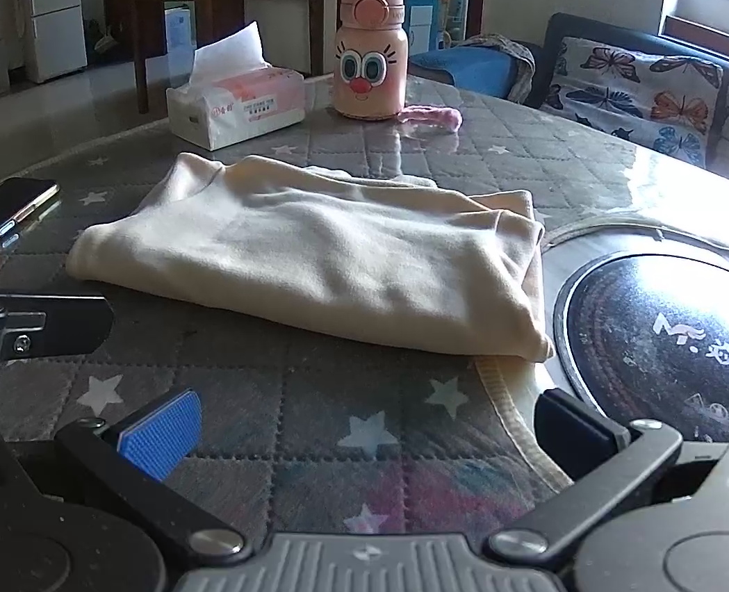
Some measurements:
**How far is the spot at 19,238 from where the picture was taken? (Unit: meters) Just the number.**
0.341

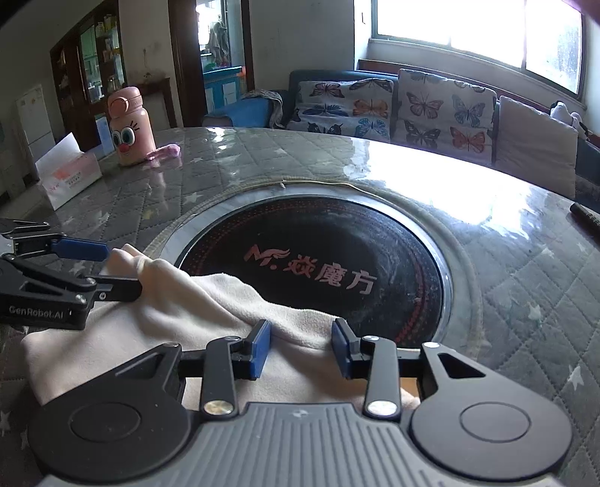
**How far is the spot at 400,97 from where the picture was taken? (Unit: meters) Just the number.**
1.375

